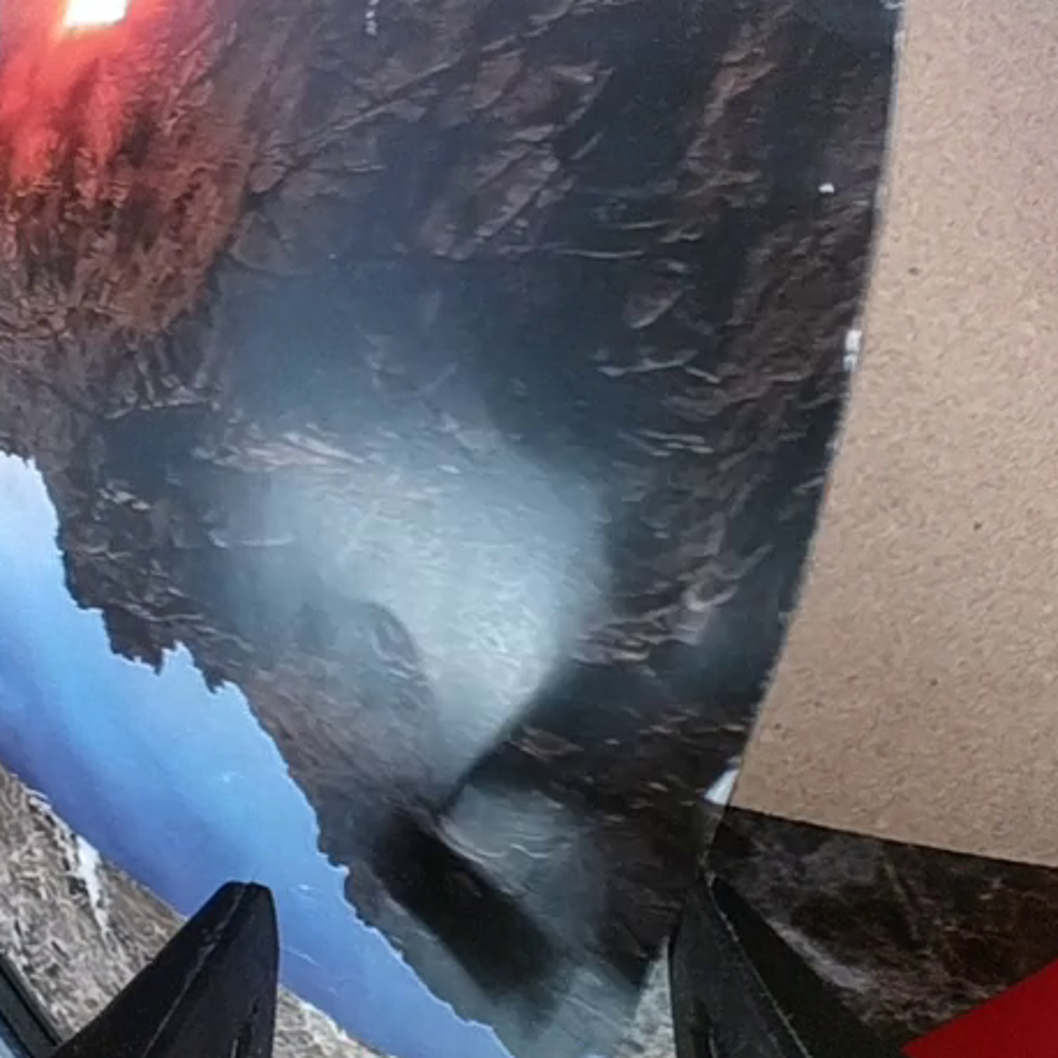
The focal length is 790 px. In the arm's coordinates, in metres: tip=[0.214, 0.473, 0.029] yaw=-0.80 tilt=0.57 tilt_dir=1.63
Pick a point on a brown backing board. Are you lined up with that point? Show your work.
Brown backing board: at (945, 691)
Where the gripper would land: (506, 887)
Error right in the image ≈ 0.053 m
Error up in the image ≈ 0.035 m
Image right, in the arm's axes = (cos(yaw), sin(yaw)) = (cos(-0.80), sin(-0.80)) = (0.697, -0.717)
Image up, in the arm's axes = (-sin(yaw), cos(yaw)) = (0.717, 0.697)
Move = error right × image right + error up × image up = 0.053 × (0.697, -0.717) + 0.035 × (0.717, 0.697) = (0.062, -0.014) m
Target = tip + move = (0.214, 0.473) + (0.062, -0.014) = (0.276, 0.459) m
Distance to move = √(0.062² + (-0.014)²) = 0.064 m
Lined up (within 0.02 m)? 0.064 ≥ 0.02, so no
